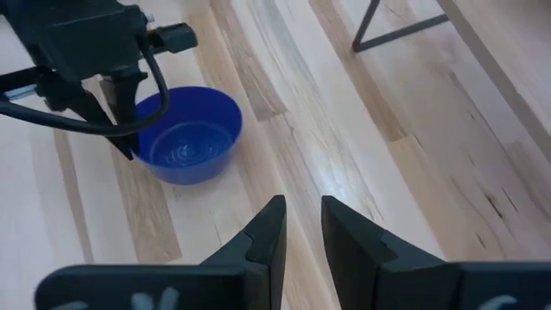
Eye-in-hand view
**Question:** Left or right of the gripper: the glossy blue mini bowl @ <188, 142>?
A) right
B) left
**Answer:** B

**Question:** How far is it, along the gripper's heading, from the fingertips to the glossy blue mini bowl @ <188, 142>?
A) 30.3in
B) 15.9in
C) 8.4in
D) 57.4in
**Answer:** C

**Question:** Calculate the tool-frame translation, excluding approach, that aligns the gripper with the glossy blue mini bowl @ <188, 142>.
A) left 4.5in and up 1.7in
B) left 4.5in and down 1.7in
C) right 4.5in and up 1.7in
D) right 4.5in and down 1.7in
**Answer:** B

